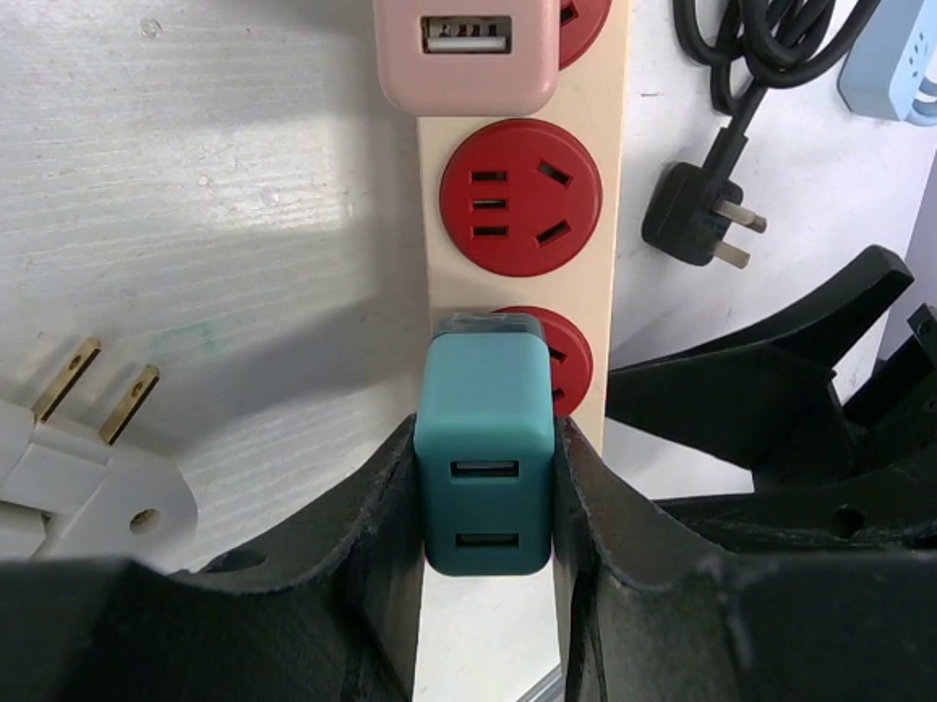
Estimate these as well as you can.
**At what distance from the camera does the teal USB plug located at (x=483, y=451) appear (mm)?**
117 mm

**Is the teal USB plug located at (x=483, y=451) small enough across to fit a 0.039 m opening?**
Yes

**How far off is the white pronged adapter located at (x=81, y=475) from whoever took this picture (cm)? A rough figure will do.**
12 cm

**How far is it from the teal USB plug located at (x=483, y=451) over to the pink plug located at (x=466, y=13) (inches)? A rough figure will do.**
3 in

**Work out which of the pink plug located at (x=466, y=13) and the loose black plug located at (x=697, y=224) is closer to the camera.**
The pink plug

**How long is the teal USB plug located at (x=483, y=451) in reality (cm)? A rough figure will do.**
6 cm

